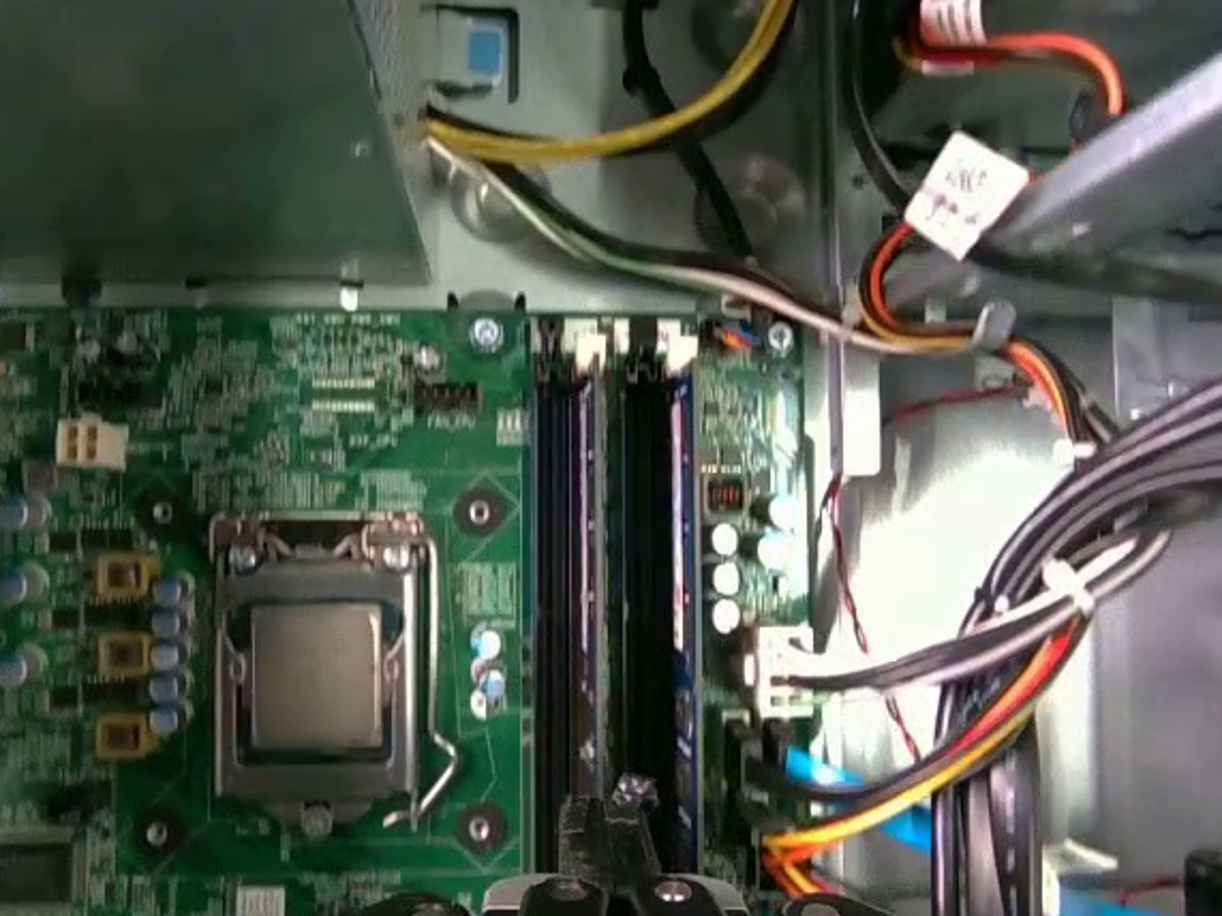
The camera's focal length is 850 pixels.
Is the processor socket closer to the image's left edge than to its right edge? yes
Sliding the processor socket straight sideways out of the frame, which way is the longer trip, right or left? right
